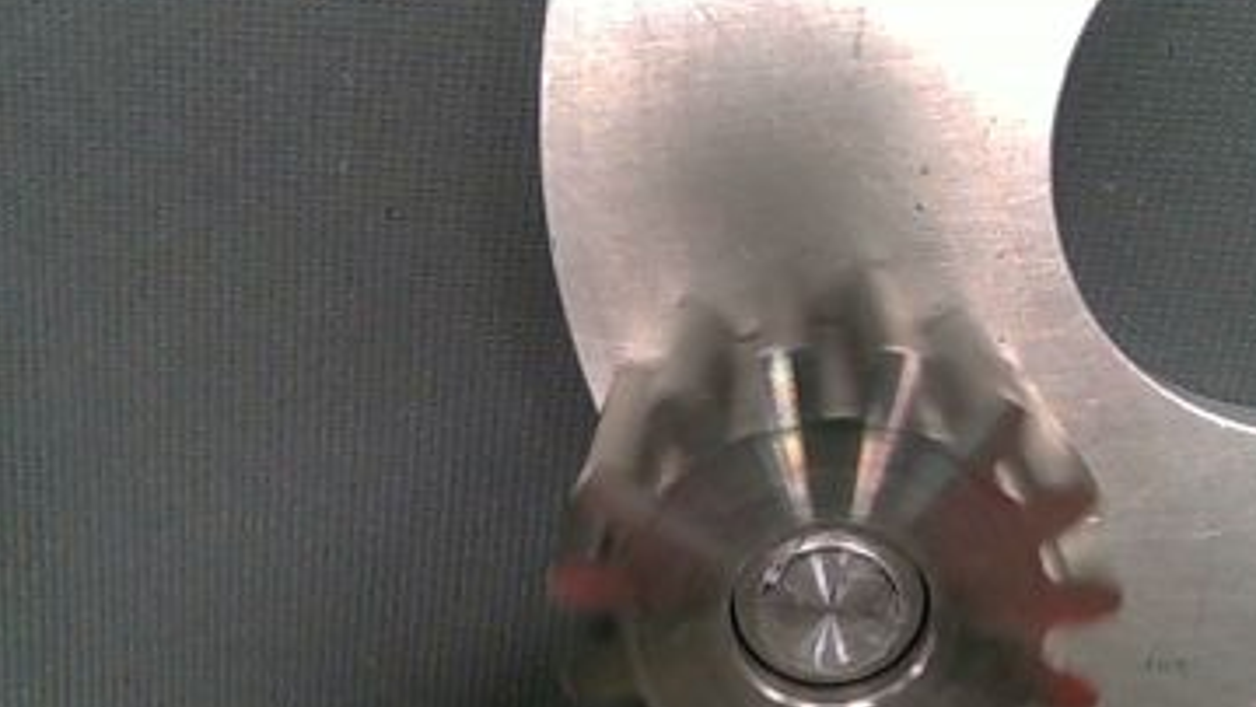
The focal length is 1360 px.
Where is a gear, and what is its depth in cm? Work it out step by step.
Pixel: (809, 568)
Opposite edges: (643, 706), (1026, 406)
Span in the image = √((1026 − 643)² + (706 − 406)²) = 487 px
Actual span ≈ 3.6 cm
Depth = focal length × actual span / span in the image = 1360 × 3.6 / 487 = 10.1 cm
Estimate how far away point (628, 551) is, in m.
0.10
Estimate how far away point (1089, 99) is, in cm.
11.8
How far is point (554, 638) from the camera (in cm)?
14.0
